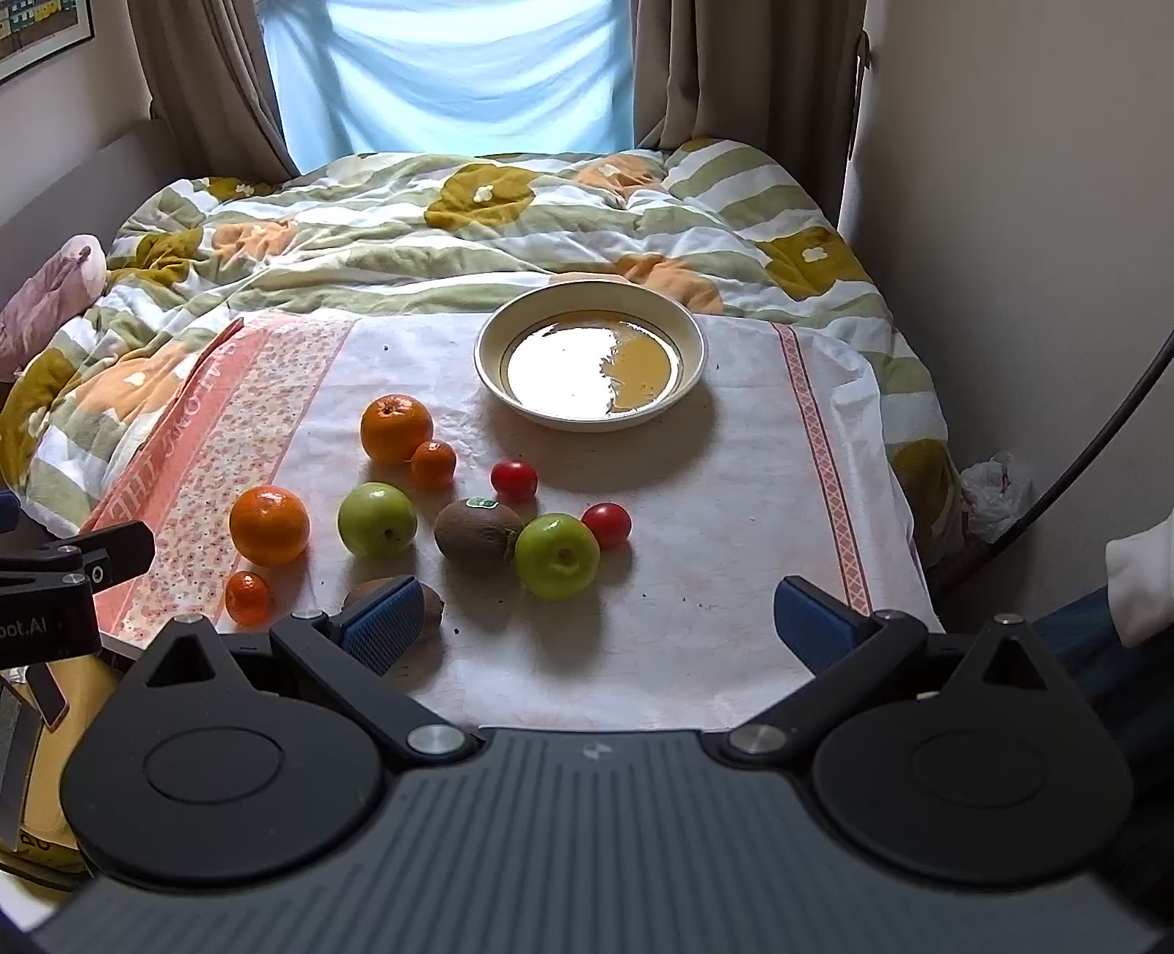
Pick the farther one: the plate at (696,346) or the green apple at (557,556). plate
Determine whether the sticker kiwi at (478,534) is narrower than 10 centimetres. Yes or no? yes
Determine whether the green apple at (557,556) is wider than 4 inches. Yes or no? no
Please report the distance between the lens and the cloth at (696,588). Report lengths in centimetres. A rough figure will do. 35
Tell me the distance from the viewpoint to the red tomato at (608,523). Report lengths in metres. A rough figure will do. 0.36
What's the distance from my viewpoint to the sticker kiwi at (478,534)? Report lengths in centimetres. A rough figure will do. 33
